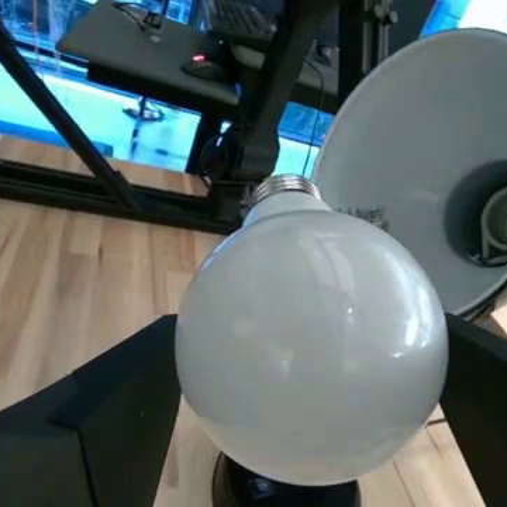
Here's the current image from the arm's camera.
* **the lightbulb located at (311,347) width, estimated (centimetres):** 5.2
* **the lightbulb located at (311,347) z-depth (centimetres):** 7.9
